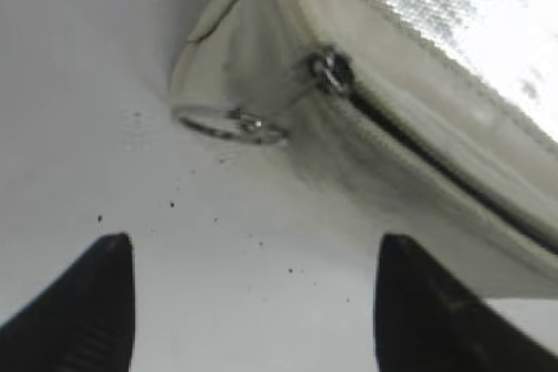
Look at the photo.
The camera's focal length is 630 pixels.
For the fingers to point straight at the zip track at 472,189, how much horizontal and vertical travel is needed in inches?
1.8 inches to the right and 0.5 inches up
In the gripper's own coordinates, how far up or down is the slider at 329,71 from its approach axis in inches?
1.5 inches up
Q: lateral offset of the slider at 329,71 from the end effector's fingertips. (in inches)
0.6 inches to the right
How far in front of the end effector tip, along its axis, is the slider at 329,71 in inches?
1.0 inches
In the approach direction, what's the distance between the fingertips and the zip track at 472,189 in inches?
0.8 inches
